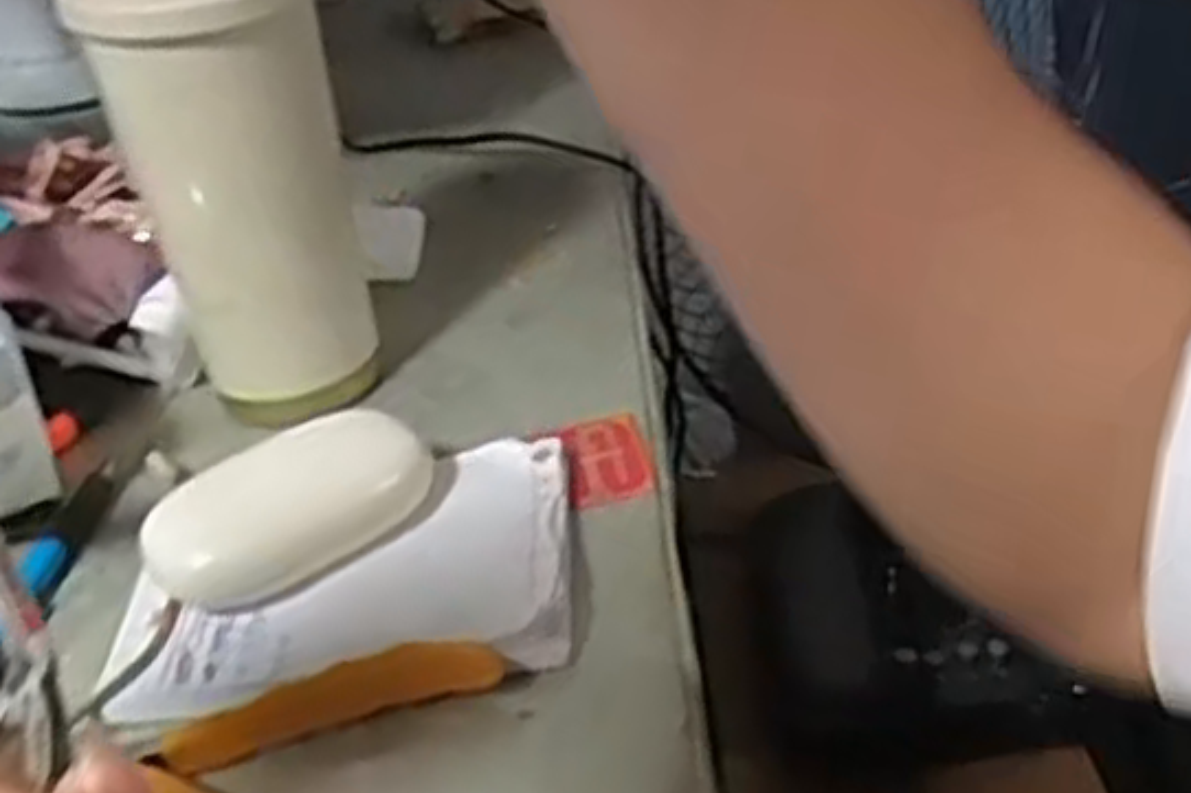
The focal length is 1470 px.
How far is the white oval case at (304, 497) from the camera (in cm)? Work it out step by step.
Opposite edges: (150, 580), (424, 443)
True size ≈ 10.2 cm
Size in pixels = sqrt((424 - 150)^2 + (580 - 443)^2) = 306 px
Distance from the camera = focal length * true size / size in pixels = 1470 * 10.2 / 306 = 49.0 cm
